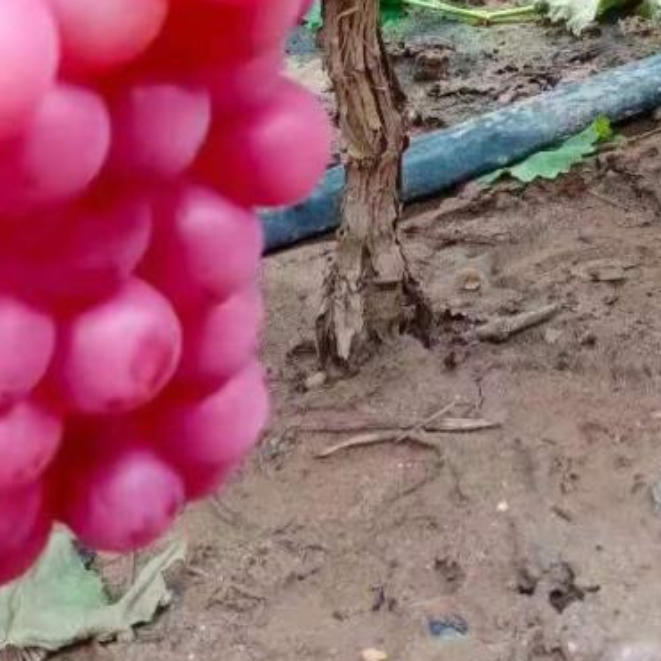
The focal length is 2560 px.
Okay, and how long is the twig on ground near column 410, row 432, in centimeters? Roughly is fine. Approx. 7 cm.
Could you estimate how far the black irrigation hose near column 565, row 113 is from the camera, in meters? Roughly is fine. Approx. 1.17 m.
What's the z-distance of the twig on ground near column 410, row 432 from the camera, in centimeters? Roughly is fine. Approx. 92 cm.
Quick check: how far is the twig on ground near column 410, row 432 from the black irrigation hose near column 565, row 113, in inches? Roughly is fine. Approx. 11 in.
